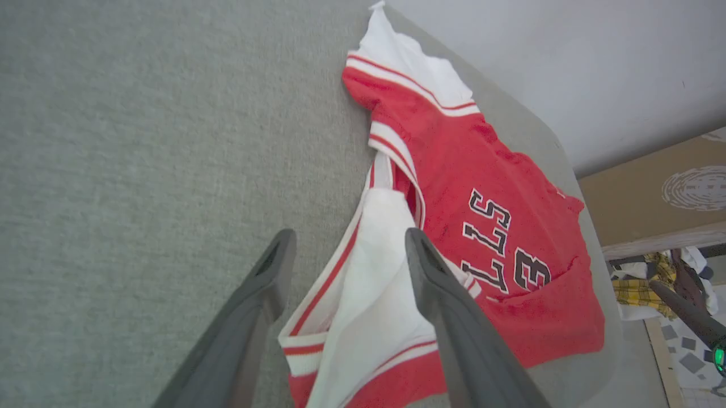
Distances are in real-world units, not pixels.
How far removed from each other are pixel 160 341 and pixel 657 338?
7.237ft

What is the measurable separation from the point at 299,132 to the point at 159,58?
0.082 metres

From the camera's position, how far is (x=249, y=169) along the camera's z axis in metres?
0.151

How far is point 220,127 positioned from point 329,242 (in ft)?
0.286

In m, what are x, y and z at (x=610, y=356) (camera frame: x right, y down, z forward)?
(0.347, 0.223, 0.377)

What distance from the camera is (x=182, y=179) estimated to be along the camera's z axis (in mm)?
132

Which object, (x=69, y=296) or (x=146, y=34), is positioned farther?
(x=146, y=34)

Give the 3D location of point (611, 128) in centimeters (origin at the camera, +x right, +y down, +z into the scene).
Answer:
(72.8, -20.1, 79.8)

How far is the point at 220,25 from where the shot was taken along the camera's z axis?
173 mm

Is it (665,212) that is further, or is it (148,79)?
(665,212)

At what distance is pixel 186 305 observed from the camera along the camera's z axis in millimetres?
122

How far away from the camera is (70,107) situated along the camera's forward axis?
0.116 metres

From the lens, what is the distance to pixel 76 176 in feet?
0.366

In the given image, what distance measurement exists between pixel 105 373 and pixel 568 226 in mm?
474

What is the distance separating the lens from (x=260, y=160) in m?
0.156

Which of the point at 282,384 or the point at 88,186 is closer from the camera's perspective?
the point at 88,186

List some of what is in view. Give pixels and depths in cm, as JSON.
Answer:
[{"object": "yellow plaid cloth", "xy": [641, 288], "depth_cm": 103.0}]

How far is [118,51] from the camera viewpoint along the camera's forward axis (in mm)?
134
